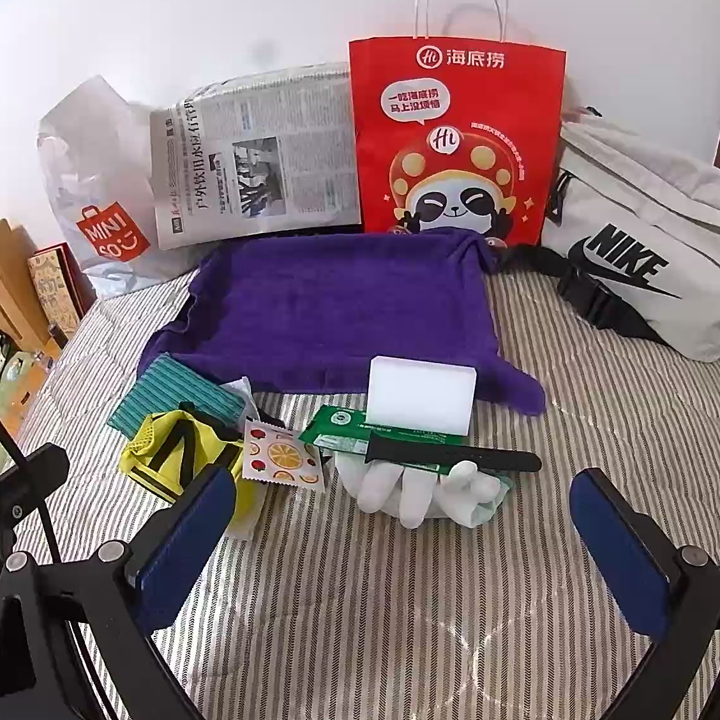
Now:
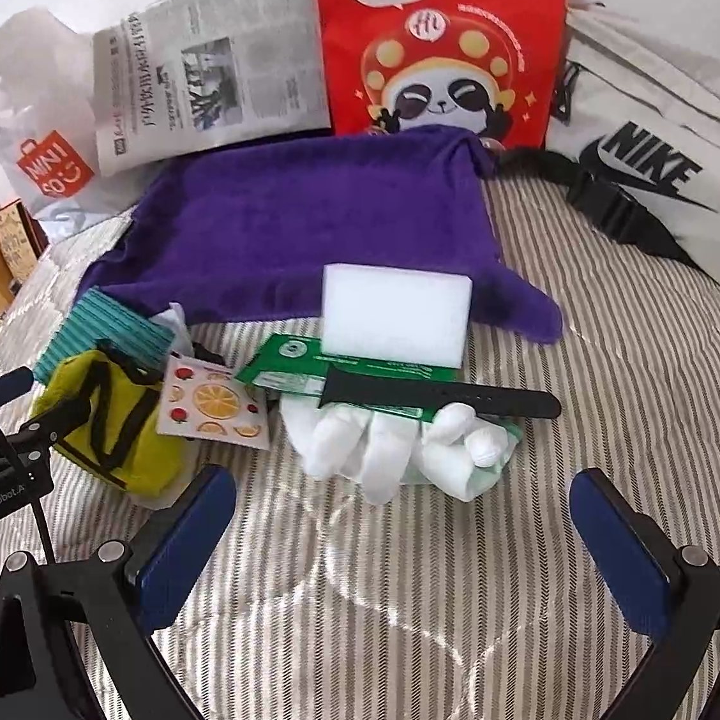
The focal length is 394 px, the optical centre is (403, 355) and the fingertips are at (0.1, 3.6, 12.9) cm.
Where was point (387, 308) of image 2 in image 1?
[415, 392]
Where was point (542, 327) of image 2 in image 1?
[530, 404]
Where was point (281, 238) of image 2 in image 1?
[321, 323]
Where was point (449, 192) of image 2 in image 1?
[459, 289]
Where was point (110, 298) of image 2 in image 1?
[184, 366]
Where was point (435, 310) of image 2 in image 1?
[449, 393]
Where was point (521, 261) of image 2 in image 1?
[516, 349]
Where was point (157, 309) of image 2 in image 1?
[224, 378]
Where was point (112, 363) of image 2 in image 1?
[197, 422]
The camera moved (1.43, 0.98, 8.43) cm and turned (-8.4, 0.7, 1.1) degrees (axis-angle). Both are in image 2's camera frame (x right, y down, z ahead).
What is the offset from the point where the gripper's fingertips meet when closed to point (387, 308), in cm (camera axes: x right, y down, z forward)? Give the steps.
In image 1: (415, 392)
Lens distortion: small
Without the rotation = (415, 392) rotated by (8.4, -0.7, -1.1) degrees = (410, 334)
Parallax in y = 334 − 308 = 26 px
Pixels from centre = 334 − 355 = -21 px
Depth = (focal length × move down − pixels from centre × move ahead) ÷ parallax = (394 × 0.98 − (-21) × 8.43) ÷ 26 = (386.12 − (-177.03)) ÷ 26 = 563.15 ÷ 26 = 21.7 cm
Right of the camera = (x − centre x) × depth ÷ focal length = (387 − 403) × 21.7 ÷ 394 = -0.9 cm
Down from the camera = (y − centre y) × depth ÷ focal length = (308 − 355) × 21.7 ÷ 394 = -2.6 cm
From the fingertips = (right, down, depth) − fingertips = (-0.9, -2.6, 21.7) − (0.1, 3.6, 12.9) = (-1.0, -6.2, 8.8) cm
Between the fingers? no
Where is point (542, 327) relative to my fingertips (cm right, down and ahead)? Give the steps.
In image 1: (530, 404)
Lens distortion: small
Without the rotation = (530, 404) rotated by (8.4, -0.7, -1.1) degrees = (524, 344)
Parallax in x = 524 − 542 = -18 px
Pixels from centre = 524 − 403 = 121 px
Depth = (focal length × move right − pixels from centre × move ahead) ÷ parallax = (394 × 1.43 − 121 × 8.43) ÷ (-18) = (563.42 − 1020.03) ÷ (-18) = -456.61 ÷ (-18) = 25.4 cm
Right of the camera ≈ 9.4 cm
Down from the camera ≈ -1.9 cm
From the fingertips = (right, down, depth) − fingertips = (9.4, -1.9, 25.4) − (0.1, 3.6, 12.9) = (9.3, -5.5, 12.5) cm
Between the fingers? no
